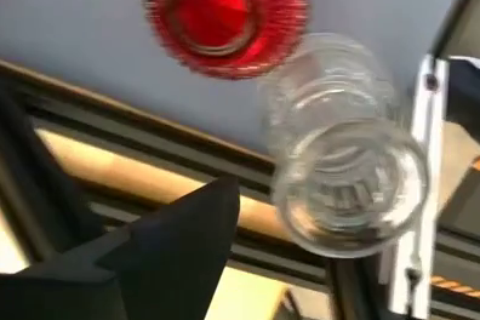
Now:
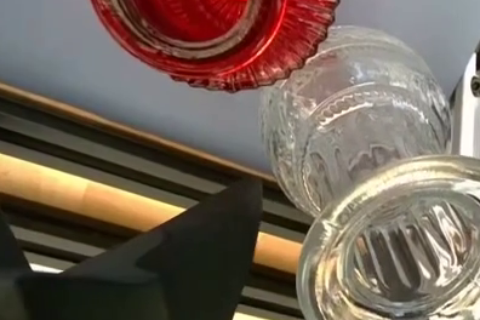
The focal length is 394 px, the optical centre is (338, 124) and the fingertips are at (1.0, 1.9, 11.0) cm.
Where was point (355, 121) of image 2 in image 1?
[321, 103]
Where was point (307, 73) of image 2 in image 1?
[288, 68]
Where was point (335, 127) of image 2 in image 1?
[306, 107]
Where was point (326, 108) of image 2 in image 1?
[301, 93]
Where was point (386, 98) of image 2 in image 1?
[345, 87]
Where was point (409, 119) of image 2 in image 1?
[359, 102]
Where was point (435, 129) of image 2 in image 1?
[379, 109]
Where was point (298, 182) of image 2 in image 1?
[281, 148]
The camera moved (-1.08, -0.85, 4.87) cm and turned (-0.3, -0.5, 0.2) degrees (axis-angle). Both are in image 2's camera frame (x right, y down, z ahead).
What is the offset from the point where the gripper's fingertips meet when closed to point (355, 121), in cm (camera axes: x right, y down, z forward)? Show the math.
In image 1: (321, 103)
Lens distortion: small
Corrected for the turn = (321, 103) rotated by (0.3, 0.5, -0.2) degrees = (324, 101)
Parallax in x = 324 - 355 = -31 px
Pixels from centre = 324 - 338 = -14 px
Depth = (focal length × move right - pixels from centre × move ahead) / parallax = (394 × (-1.08) - (-14) × 4.87) / (-31) = (-425.52 - (-68.18)) / (-31) = -357.34 / (-31) = 11.5 cm
Right of the camera = (x - centre x) × depth / focal length = (355 - 338) × 11.5 / 394 = 0.5 cm
Down from the camera = (y - centre y) × depth / focal length = (121 - 124) × 11.5 / 394 = -0.1 cm
Offset = (right, down, depth) - fingertips = (0.5, -0.1, 11.5) - (1.0, 1.9, 11.0) = (-0.5, -2.0, 0.5) cm
Between the fingers? maybe
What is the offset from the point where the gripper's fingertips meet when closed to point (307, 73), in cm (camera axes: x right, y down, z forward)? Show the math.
In image 1: (288, 68)
Lens distortion: small
Corrected for the turn = (288, 68) rotated by (0.3, 0.5, -0.2) degrees = (291, 66)
Parallax in x = 291 - 307 = -16 px
Pixels from centre = 291 - 338 = -47 px
Depth = (focal length × move right - pixels from centre × move ahead) / parallax = (394 × (-1.08) - (-47) × 4.87) / (-16) = (-425.52 - (-228.89)) / (-16) = -196.63 / (-16) = 12.3 cm
Right of the camera = (x - centre x) × depth / focal length = (307 - 338) × 12.3 / 394 = -1.0 cm
Down from the camera = (y - centre y) × depth / focal length = (73 - 124) × 12.3 / 394 = -1.6 cm
Offset = (right, down, depth) - fingertips = (-1.0, -1.6, 12.3) - (1.0, 1.9, 11.0) = (-2.0, -3.5, 1.3) cm
Between the fingers? no
